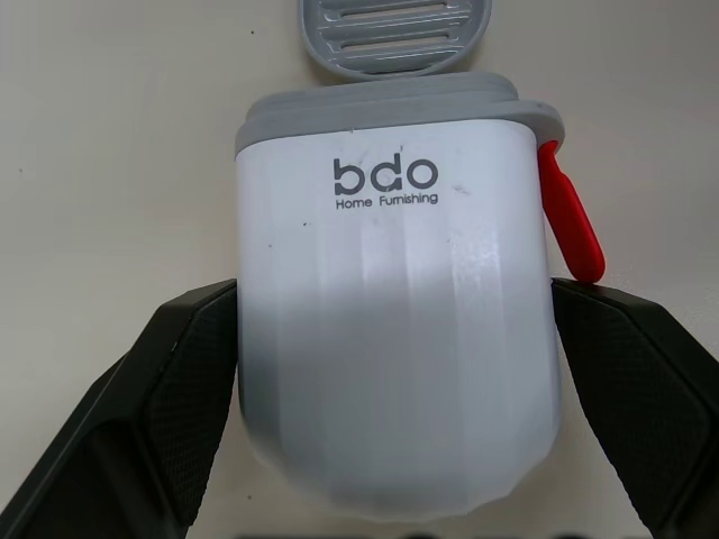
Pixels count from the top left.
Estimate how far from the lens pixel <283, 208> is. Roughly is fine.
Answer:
9 cm
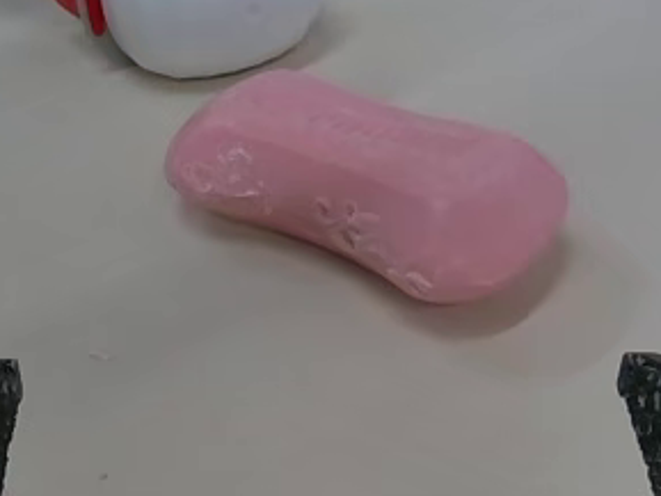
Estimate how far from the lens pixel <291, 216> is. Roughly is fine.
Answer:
19 cm
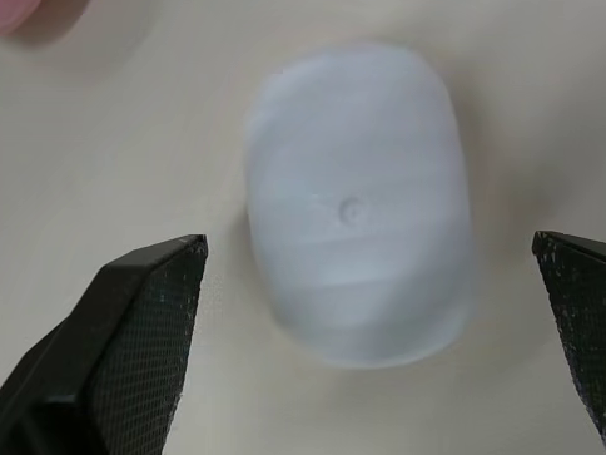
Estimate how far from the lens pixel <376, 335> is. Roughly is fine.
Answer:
9 cm
